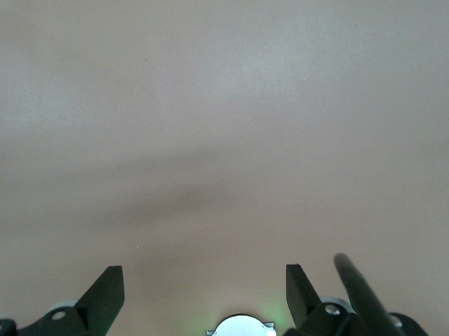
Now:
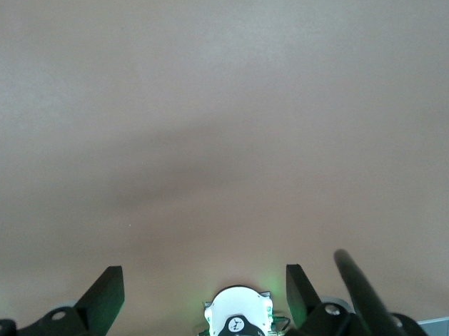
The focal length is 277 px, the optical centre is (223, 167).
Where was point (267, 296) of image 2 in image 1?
[271, 327]
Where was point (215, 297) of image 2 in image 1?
[218, 326]
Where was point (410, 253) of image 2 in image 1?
[417, 289]
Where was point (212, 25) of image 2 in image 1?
[230, 60]
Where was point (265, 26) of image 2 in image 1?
[279, 62]
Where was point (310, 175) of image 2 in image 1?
[318, 204]
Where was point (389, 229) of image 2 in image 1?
[395, 262]
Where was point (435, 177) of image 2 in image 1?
[440, 212]
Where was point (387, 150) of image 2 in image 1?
[392, 183]
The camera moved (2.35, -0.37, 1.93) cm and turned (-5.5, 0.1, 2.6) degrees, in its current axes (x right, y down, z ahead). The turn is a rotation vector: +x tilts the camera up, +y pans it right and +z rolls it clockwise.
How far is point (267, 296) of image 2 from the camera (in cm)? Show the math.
Same point in image 1: (271, 327)
Lens distortion: small
Corrected for the turn = (271, 327) rotated by (5.5, -0.1, -2.6) degrees = (274, 291)
Parallax in x = 274 − 267 = 7 px, too small to triangulate
Depth by eye ≈ 75.3 cm
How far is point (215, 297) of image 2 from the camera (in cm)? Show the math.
Same point in image 1: (218, 326)
Lens distortion: small
Corrected for the turn = (218, 326) rotated by (5.5, -0.1, -2.6) degrees = (224, 292)
Parallax in x = 224 − 215 = 9 px, too small to triangulate
Depth by eye ≈ 75.0 cm
